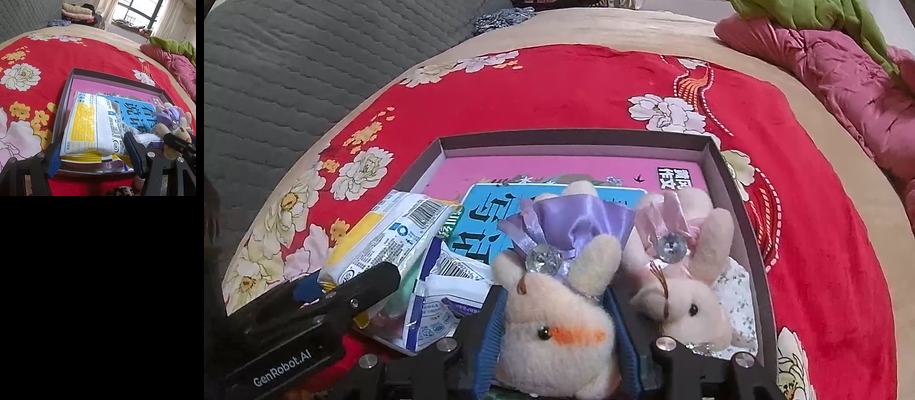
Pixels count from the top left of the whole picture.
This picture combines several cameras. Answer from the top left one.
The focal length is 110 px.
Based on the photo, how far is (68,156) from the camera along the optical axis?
0.082 m

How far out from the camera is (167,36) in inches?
87.93

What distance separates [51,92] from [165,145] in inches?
9.01

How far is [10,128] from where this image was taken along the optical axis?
0.384ft

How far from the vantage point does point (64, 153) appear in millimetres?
81

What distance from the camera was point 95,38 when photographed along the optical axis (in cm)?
72.0

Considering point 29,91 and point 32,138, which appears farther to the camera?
point 29,91

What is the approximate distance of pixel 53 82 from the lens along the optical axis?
0.221m

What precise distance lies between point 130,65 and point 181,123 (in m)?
0.359

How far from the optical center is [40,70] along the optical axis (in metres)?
0.236

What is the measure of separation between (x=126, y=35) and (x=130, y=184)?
118.38 inches

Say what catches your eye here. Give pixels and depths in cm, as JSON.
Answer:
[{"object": "tissue pack", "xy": [91, 123], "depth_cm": 11.0}, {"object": "red blanket", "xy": [68, 60], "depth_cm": 31.3}]

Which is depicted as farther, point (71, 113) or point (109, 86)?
point (109, 86)

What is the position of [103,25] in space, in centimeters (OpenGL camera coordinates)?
(11.9, 170.9, -206.8)

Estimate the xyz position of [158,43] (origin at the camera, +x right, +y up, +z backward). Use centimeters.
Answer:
(58.6, 53.8, -81.0)

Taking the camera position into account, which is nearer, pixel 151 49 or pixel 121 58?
pixel 121 58

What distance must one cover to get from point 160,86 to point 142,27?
2.869 m

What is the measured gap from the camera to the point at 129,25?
2277 millimetres
